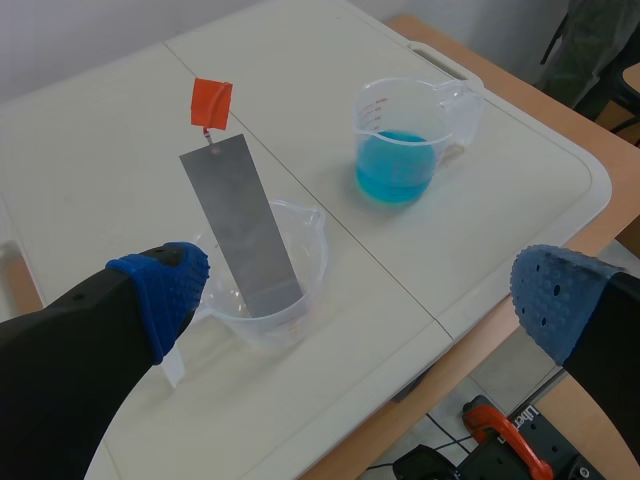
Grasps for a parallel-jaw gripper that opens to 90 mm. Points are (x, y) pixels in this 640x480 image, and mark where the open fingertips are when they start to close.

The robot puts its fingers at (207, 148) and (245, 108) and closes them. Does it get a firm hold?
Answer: Yes

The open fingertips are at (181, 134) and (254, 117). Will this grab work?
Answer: Yes

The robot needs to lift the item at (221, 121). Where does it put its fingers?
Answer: [[182, 150], [253, 103]]

